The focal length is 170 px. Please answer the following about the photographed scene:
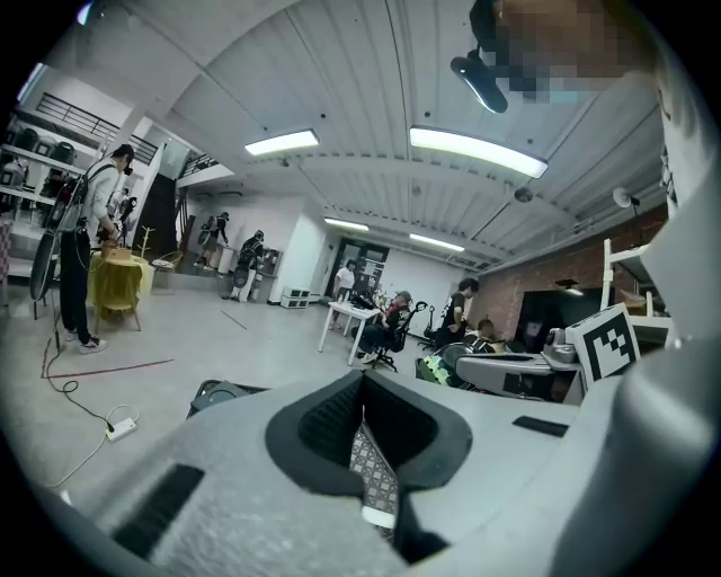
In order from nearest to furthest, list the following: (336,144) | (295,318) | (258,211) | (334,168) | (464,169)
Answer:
(464,169) → (336,144) → (334,168) → (295,318) → (258,211)

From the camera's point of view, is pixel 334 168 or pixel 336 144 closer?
pixel 336 144

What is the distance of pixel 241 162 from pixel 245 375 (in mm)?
4103

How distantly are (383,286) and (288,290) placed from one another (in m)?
2.70

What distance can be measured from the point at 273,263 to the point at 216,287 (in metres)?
1.50

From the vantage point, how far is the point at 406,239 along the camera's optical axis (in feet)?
14.82

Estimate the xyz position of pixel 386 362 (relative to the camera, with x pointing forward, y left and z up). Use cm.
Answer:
(266.1, -41.5, -121.8)

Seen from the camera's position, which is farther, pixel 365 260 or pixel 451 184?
pixel 365 260

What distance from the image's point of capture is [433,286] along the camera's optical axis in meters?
4.87

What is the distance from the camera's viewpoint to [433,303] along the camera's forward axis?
15.874 feet

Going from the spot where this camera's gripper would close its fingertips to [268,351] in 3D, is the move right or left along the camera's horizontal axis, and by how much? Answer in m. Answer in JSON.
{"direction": "left", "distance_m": 1.212}

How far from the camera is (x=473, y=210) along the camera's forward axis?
98.60 inches

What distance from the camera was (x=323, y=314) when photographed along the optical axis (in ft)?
15.51

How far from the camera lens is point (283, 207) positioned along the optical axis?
4051 millimetres

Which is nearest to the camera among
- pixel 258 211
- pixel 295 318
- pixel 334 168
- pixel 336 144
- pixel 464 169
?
pixel 464 169

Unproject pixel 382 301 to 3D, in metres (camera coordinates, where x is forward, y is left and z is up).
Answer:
(3.910, -0.480, -0.301)

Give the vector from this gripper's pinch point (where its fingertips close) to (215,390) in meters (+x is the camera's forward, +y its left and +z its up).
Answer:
(0.264, 0.448, -0.255)

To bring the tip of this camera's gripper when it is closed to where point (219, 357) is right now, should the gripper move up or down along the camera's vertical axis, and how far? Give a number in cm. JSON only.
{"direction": "down", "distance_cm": 68.2}

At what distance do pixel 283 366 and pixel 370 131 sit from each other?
9.859 ft

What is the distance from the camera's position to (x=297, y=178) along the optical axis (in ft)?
10.47

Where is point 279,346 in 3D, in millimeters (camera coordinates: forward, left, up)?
(2206, 1155, -822)

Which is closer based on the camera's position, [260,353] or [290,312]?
[260,353]

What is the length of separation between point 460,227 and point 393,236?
181.8 centimetres

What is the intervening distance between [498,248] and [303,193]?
5.03 m

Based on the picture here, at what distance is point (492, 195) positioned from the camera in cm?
175.4

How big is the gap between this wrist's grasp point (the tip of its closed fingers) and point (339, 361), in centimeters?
252.3

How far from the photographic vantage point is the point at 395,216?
389.0cm
